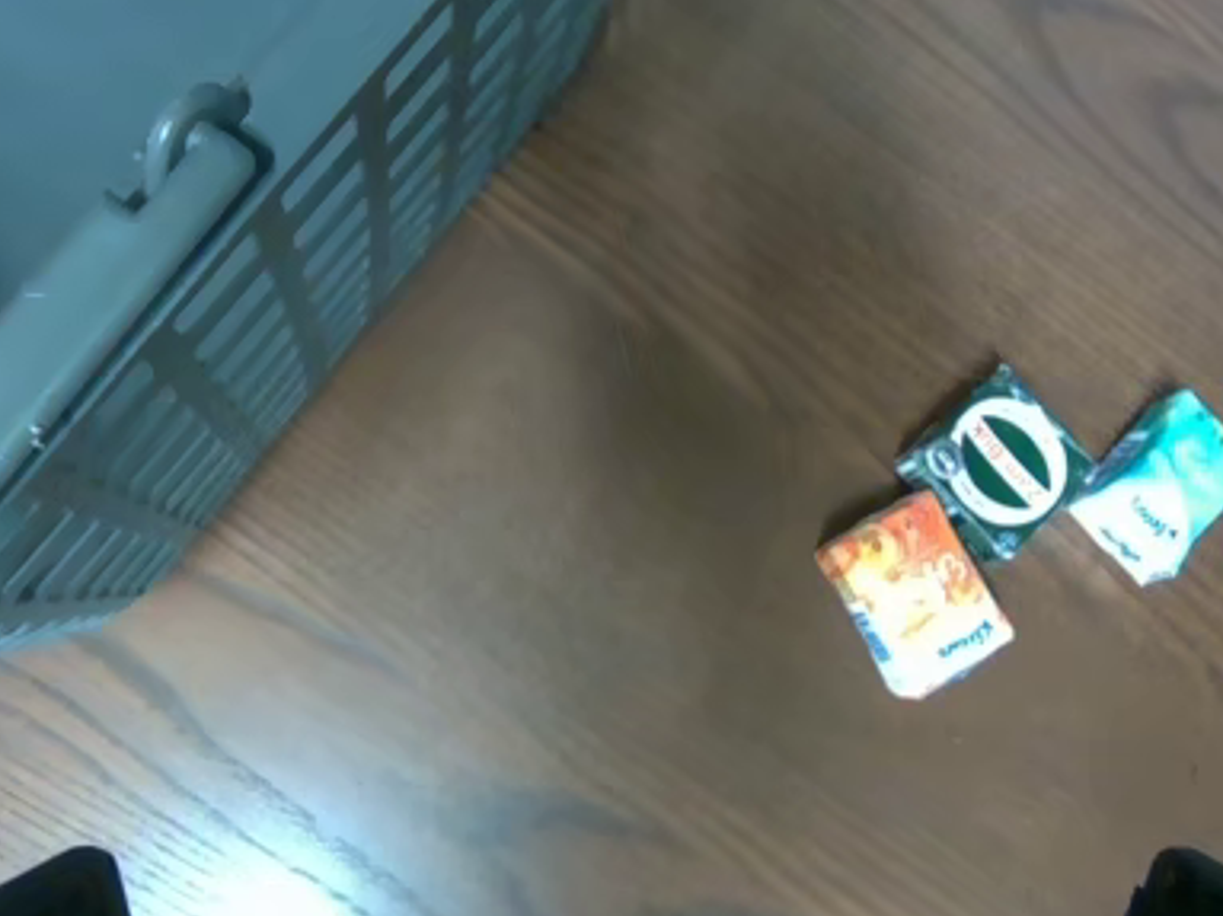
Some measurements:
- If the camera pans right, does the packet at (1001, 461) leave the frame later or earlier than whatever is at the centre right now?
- Later
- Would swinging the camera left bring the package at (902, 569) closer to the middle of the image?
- No
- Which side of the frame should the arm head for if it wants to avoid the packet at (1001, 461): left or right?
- Left
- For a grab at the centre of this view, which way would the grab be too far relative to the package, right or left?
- Left
